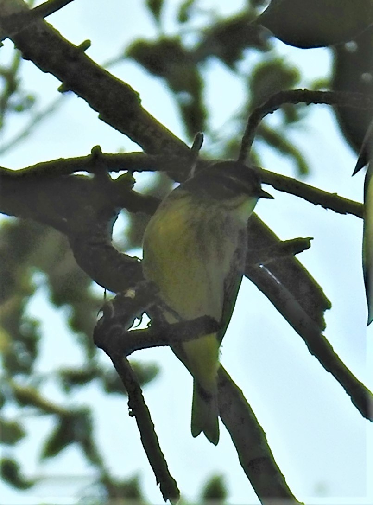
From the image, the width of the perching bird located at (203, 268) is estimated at 1.8 inches.
